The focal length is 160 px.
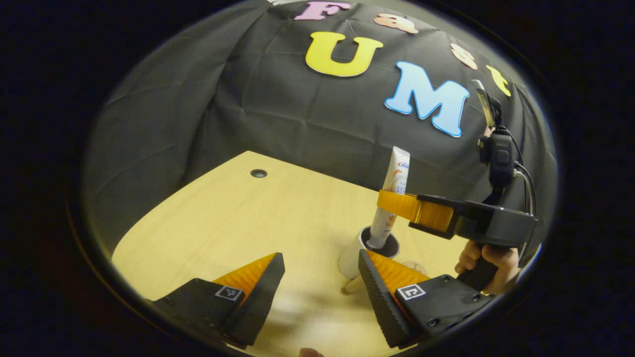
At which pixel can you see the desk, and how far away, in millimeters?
(238, 218), 331 millimeters

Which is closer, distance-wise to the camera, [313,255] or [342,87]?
[313,255]

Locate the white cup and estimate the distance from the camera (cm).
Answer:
[353, 255], 24.4 cm

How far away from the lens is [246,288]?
0.240 ft

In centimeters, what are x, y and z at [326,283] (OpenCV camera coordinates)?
(1.7, 21.1, 23.7)

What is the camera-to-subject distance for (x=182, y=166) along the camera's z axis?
0.68 meters

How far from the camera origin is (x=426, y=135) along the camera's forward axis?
56.3cm

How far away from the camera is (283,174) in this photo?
578mm

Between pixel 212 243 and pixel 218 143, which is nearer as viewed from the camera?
pixel 212 243

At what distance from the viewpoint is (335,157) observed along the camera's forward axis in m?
0.69

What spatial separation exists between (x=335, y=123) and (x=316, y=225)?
477 mm

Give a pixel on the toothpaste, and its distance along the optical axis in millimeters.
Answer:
(398, 173), 197 millimeters

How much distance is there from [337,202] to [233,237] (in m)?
0.33

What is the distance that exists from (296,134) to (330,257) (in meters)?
0.57

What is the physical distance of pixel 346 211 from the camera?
0.46 meters

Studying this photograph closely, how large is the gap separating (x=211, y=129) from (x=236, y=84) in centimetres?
32.5

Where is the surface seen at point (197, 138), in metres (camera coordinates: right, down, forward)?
(-0.722, -0.300, 0.723)

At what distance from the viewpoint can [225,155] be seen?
778 millimetres

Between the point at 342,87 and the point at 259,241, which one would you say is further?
the point at 342,87

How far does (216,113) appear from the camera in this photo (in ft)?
2.21
